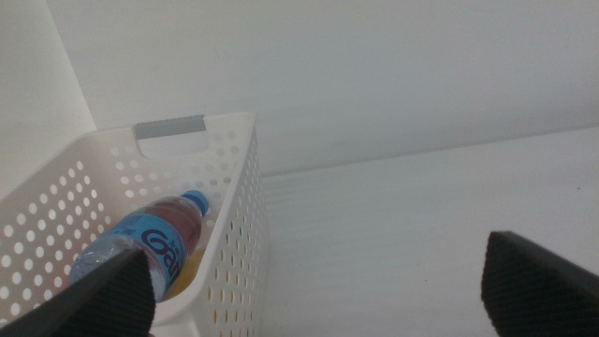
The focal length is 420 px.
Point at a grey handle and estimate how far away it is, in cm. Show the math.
Pixel: (170, 126)
Edge pixels: (133, 132), (204, 122)
Apparent size = √((204 - 133)² + (132 - 122)²) = 72 px
Real size ≈ 7.7 cm
Depth = focal length × real size / apparent size = 420 × 7.7 / 72 = 44.9 cm
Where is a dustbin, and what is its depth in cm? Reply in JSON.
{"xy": [234, 187], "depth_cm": 27.1}
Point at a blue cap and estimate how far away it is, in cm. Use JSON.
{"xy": [197, 200], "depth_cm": 43.4}
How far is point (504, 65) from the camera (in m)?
0.563
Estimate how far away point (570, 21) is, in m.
0.536
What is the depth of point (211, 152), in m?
0.426
